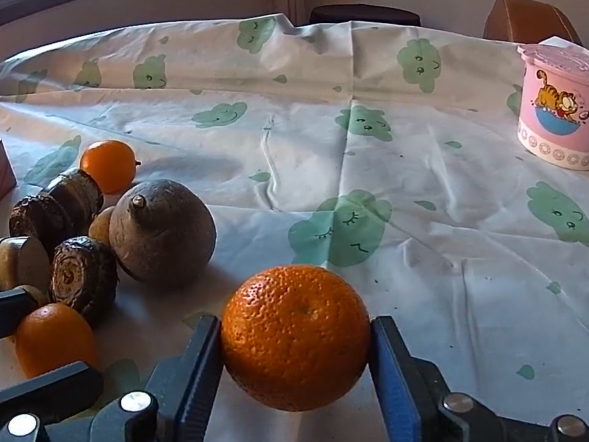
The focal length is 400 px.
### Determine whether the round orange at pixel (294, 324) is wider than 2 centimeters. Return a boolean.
True

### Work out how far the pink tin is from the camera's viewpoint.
Relative to the camera, the pink tin sits at a depth of 23.0 centimeters.

